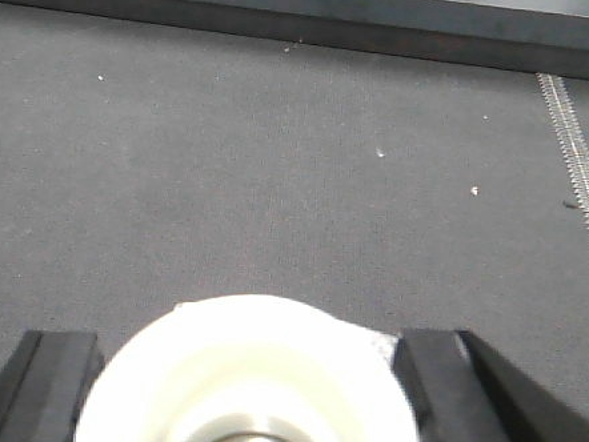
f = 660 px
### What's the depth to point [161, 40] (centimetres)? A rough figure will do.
About 78 cm from the camera.

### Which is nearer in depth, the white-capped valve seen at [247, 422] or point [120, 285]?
The white-capped valve seen at [247, 422] is closer to the camera.

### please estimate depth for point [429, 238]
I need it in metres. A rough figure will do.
About 0.60 m.

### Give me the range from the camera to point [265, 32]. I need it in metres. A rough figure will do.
Looks like 0.80 m.

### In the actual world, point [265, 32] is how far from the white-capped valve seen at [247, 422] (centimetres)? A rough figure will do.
approx 74 cm

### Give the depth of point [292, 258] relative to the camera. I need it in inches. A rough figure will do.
I'd estimate 22 in.

